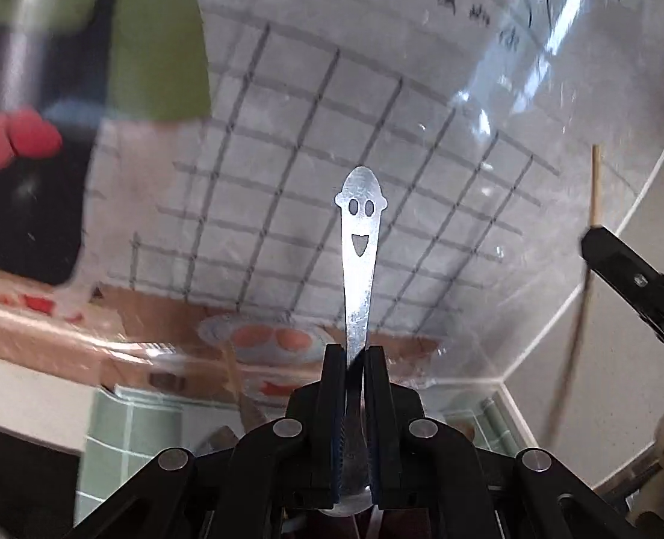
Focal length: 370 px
1. Is distance camera to the surface at 313,255 smaller than 6 in? Answer in JSON.
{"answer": false}
2. So is the surface at 440,311 further from the camera than 20 in, would you say? Answer in JSON.
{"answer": false}
3. What depth does the camera see the surface at 474,138 at in inches? Answer in JSON.
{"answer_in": 8.8}
4. Where along the depth axis is the surface at 537,430, counting from the camera in inches? Answer in JSON.
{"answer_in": 14.4}
5. What's the distance from my viewpoint to the surface at 612,470 in inches? Answer in JSON.
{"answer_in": 10.2}
